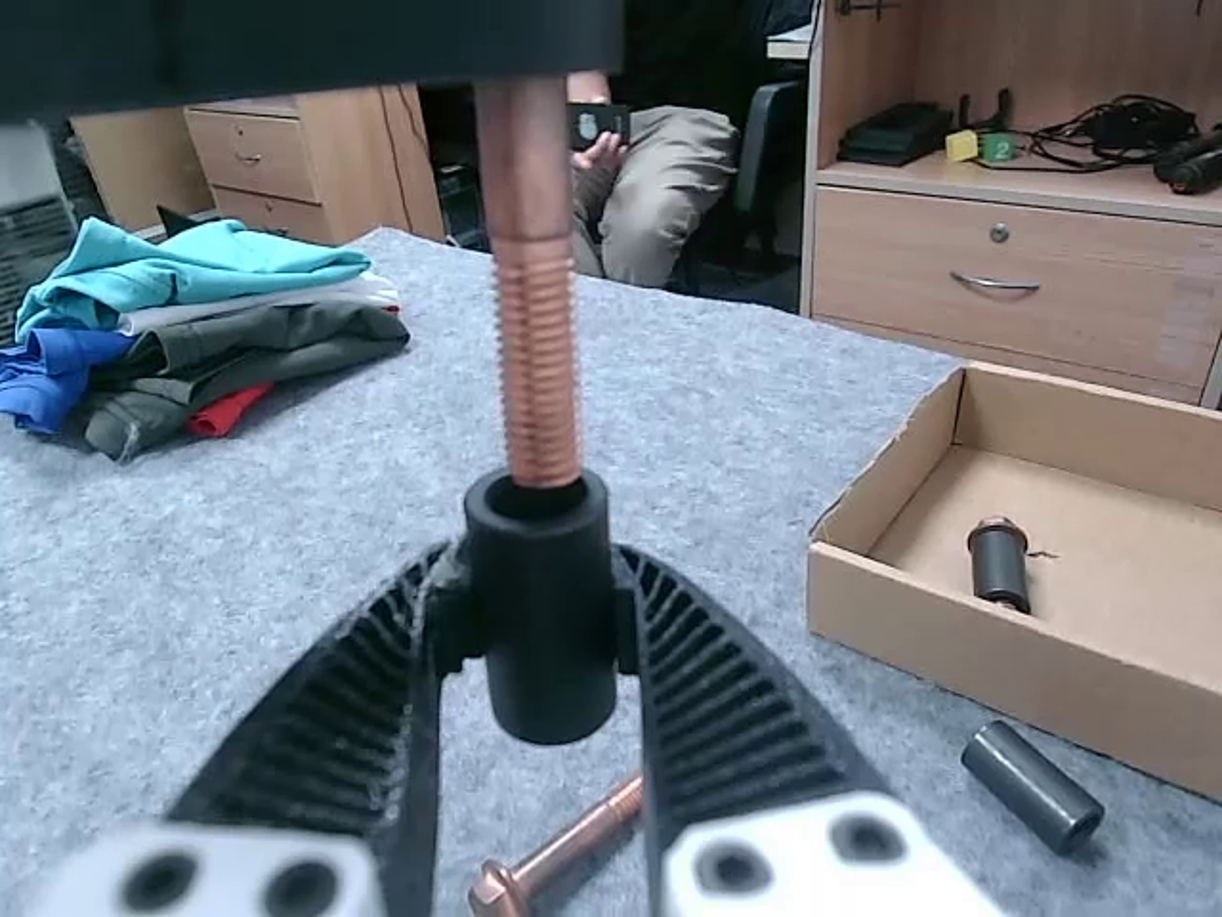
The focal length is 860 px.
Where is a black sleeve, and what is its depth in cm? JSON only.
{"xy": [545, 660], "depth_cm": 12.0}
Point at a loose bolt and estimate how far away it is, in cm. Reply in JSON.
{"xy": [558, 856], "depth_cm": 24.1}
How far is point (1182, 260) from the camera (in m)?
1.061
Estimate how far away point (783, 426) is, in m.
0.433
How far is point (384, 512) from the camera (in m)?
0.406
